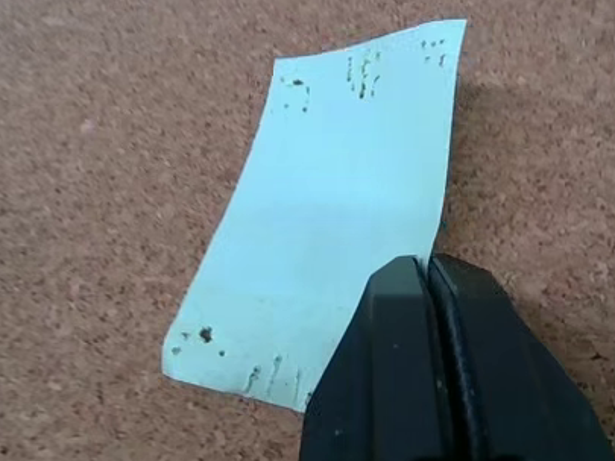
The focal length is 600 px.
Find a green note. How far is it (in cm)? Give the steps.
Location: (324, 214)
Edge pixels: (257, 397), (403, 31)
Apparent size = √((403 - 257)² + (397 - 31)²) = 394 px
Real size ≈ 8.0 cm
Distance = focal length · real size / apparent size = 600 · 8.0 / 394 = 12.2 cm
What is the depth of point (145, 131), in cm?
13.9
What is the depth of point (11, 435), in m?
0.108
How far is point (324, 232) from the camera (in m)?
0.114
